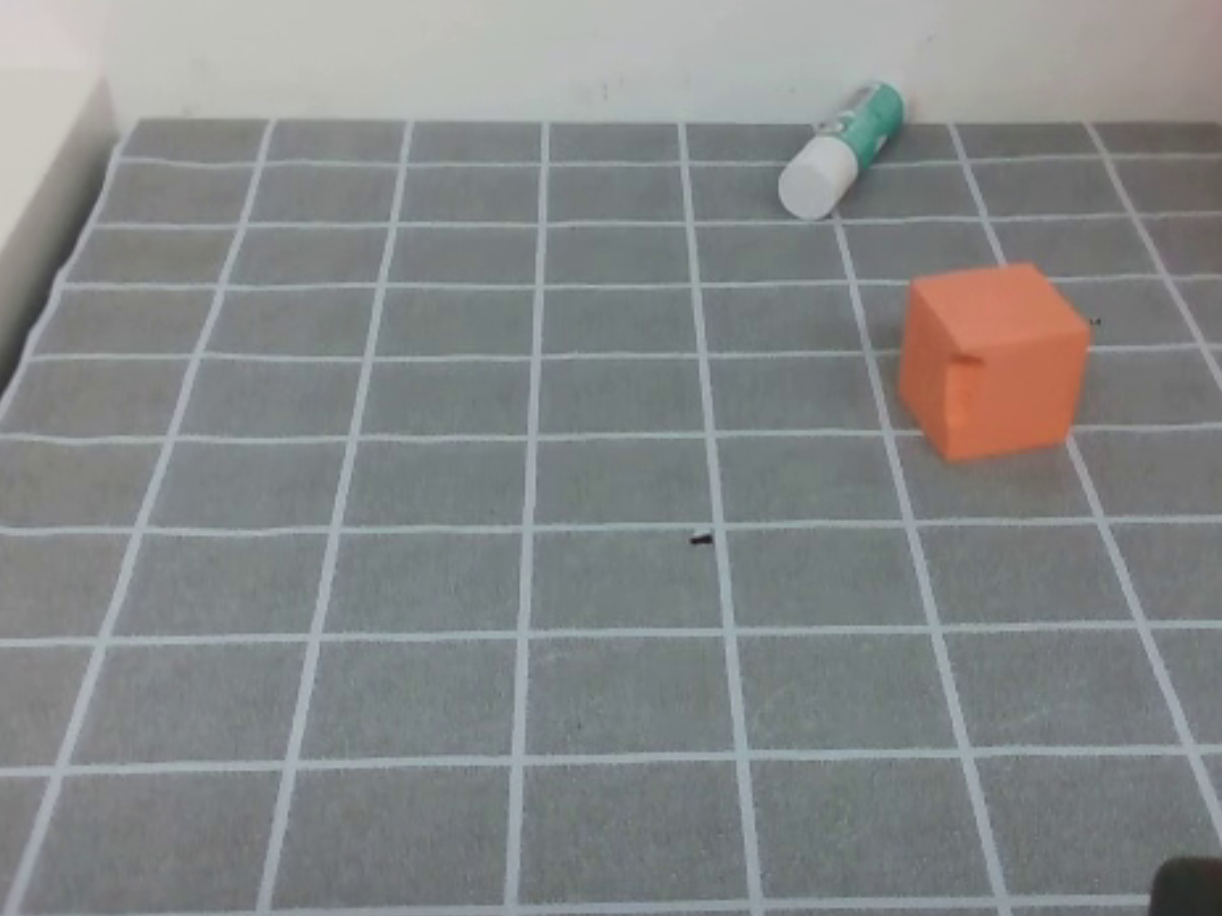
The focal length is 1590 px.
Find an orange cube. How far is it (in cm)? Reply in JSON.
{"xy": [996, 360], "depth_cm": 41.0}
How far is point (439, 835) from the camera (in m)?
0.332
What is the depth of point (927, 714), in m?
0.359
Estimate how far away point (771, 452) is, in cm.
43.3
